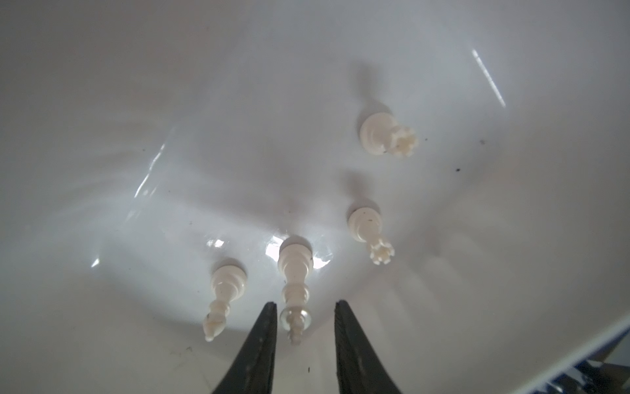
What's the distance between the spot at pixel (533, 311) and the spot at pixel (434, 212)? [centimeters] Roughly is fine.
5
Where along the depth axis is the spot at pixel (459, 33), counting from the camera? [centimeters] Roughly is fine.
9
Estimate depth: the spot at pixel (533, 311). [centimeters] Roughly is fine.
8
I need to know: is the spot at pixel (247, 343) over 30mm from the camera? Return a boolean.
True
